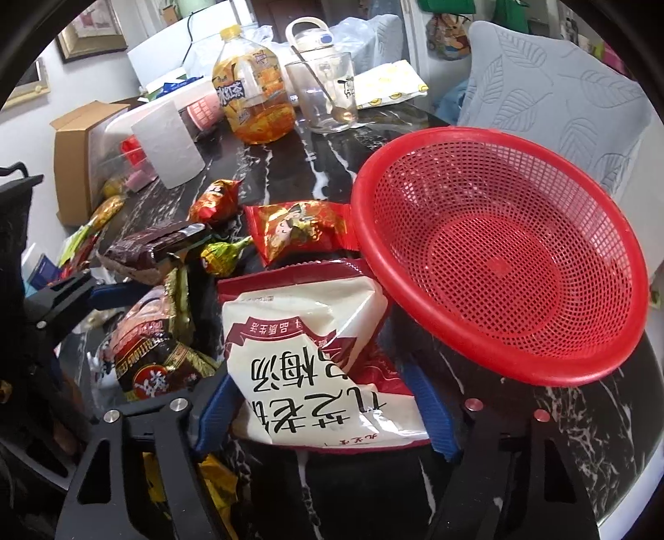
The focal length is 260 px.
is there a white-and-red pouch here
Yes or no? Yes.
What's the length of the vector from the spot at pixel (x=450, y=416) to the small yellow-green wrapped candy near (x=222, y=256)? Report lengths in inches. 6.3
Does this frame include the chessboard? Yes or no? No.
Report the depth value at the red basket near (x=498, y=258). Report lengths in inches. 5.5
